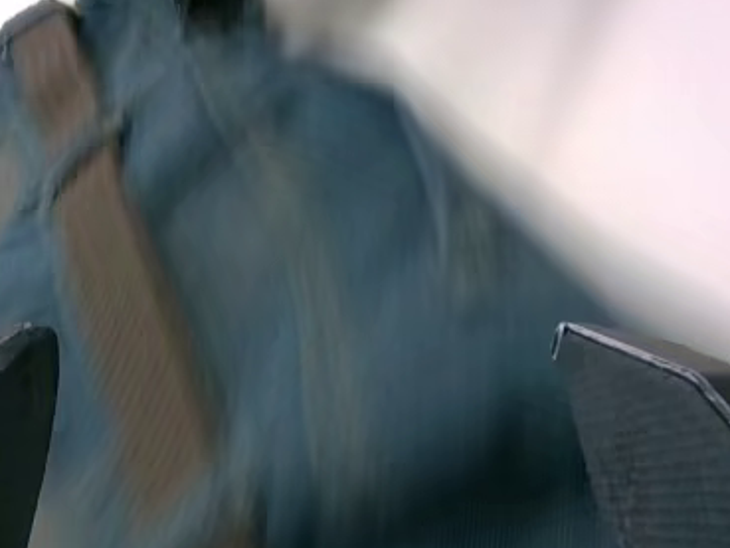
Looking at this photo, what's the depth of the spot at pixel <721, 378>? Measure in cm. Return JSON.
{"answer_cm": 7.7}
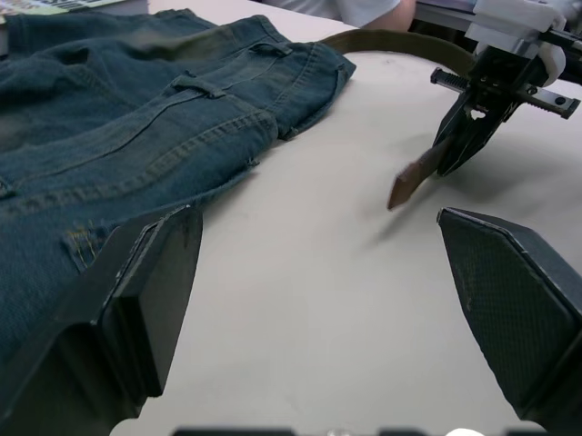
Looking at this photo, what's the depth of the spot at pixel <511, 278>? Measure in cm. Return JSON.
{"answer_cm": 7.0}
